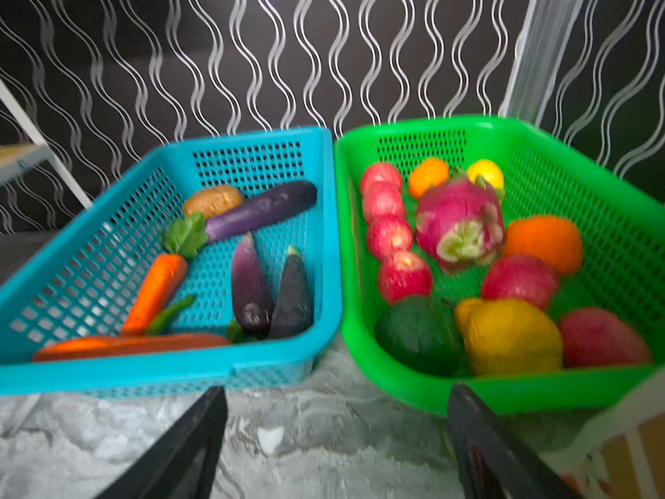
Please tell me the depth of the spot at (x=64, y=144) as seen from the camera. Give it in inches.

17.3 in

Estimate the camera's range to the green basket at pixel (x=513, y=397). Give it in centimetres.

14.3 cm

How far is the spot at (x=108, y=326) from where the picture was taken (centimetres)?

28.1 cm

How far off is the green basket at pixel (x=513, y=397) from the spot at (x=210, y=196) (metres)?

0.401 m

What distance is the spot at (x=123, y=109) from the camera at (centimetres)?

40.9 cm

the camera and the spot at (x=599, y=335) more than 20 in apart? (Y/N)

N

